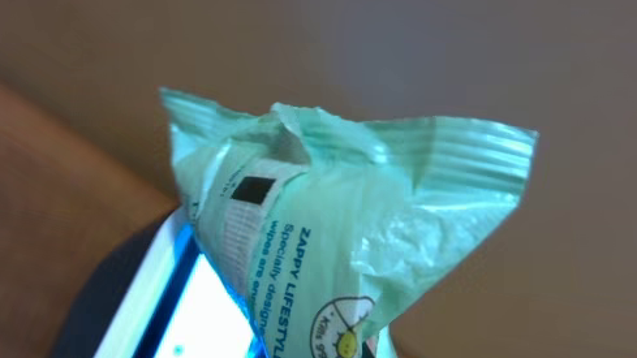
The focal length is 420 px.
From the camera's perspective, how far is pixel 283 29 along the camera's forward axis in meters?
0.165

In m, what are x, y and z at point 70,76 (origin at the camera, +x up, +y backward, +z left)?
(0.046, -0.190, 0.112)

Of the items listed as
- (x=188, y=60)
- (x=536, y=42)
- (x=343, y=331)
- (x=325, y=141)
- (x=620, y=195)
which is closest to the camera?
(x=343, y=331)

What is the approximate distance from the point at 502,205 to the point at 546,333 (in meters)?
0.285

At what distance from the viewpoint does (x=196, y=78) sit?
0.185m

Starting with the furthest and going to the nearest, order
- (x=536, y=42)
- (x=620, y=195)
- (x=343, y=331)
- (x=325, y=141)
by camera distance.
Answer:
(x=620, y=195), (x=536, y=42), (x=325, y=141), (x=343, y=331)

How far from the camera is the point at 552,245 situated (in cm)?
23.7

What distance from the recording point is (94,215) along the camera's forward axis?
0.195 metres

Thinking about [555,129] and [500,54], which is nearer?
[500,54]

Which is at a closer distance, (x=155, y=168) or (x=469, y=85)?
(x=469, y=85)

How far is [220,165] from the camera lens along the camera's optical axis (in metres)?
0.099

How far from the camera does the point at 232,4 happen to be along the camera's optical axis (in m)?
0.160

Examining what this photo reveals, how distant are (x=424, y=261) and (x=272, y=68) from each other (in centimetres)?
12.4

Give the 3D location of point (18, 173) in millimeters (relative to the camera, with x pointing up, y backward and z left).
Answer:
(2, -177, 127)

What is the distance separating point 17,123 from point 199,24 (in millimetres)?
95

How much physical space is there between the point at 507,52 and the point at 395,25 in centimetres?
4.4

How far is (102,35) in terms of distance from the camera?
17.5 cm

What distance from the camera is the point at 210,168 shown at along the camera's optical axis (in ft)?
0.323

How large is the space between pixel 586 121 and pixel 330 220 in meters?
0.157

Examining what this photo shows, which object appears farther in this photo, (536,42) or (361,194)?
(536,42)

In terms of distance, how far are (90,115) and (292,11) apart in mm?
115

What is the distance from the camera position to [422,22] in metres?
0.158

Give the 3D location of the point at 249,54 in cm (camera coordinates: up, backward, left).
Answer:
(5.1, -17.4, 2.8)
